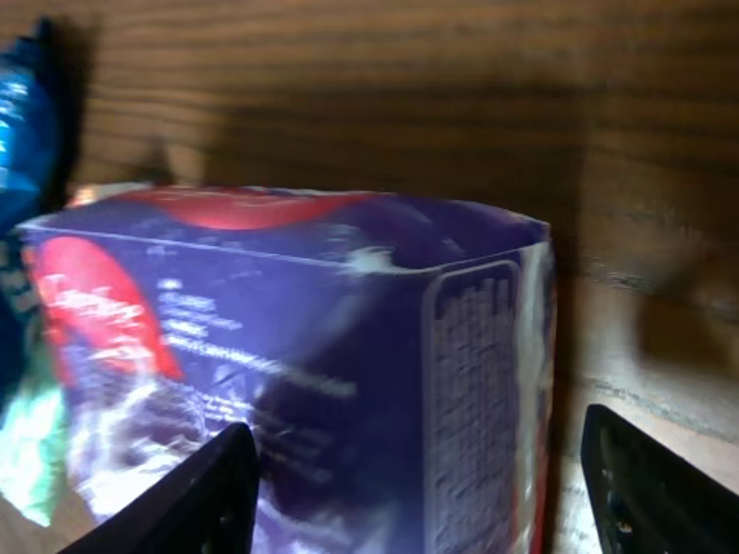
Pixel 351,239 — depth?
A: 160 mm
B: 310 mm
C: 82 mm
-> C
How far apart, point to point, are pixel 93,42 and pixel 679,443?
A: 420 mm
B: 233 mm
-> B
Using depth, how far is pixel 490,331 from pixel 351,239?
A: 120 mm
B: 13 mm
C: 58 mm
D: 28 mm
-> D
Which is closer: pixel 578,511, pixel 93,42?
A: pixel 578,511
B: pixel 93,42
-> A
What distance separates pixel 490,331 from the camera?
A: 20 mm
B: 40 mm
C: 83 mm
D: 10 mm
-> C
